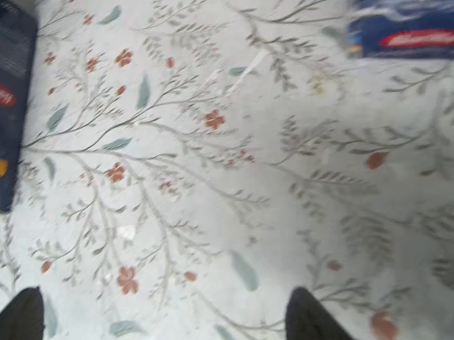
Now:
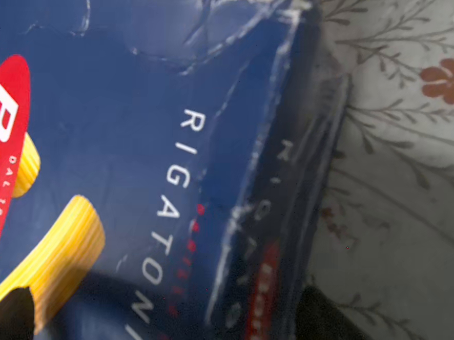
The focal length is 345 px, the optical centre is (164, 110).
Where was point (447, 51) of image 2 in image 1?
[215, 106]
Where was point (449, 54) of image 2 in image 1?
[216, 107]
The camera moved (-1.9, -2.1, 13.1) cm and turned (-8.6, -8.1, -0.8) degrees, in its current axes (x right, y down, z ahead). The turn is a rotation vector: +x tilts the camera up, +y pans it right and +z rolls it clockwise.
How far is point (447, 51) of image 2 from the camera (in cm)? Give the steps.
Same point in image 1: (215, 106)
Lens distortion: small
Without the rotation = (215, 106) rotated by (8.6, 8.1, 0.8) degrees = (268, 54)
Shift in x = 268 − 447 = -179 px
Pixels from centre = 268 − 164 = 104 px
Depth = (focal length × move right − pixels from centre × move ahead) / shift = (345 × (-1.9) − 104 × 13.1) / (-179) = (-655.5 − 1362.4) / (-179) = -2017.9 / (-179) = 11.3 cm
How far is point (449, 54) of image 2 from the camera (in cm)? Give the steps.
Same point in image 1: (216, 107)
Lens distortion: small
Without the rotation = (216, 107) rotated by (8.6, 8.1, 0.8) degrees = (269, 55)
Shift in x = 269 − 449 = -180 px
Pixels from centre = 269 − 164 = 105 px
Depth = (focal length × move right − pixels from centre × move ahead) / shift = (345 × (-1.9) − 105 × 13.1) / (-180) = (-655.5 − 1375.5) / (-180) = -2031 / (-180) = 11.3 cm
